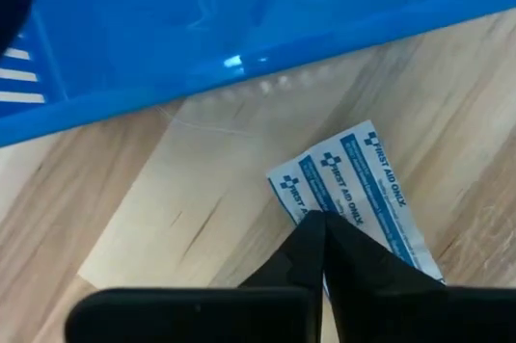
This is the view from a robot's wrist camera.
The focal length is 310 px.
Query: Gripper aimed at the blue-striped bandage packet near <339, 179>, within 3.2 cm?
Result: yes
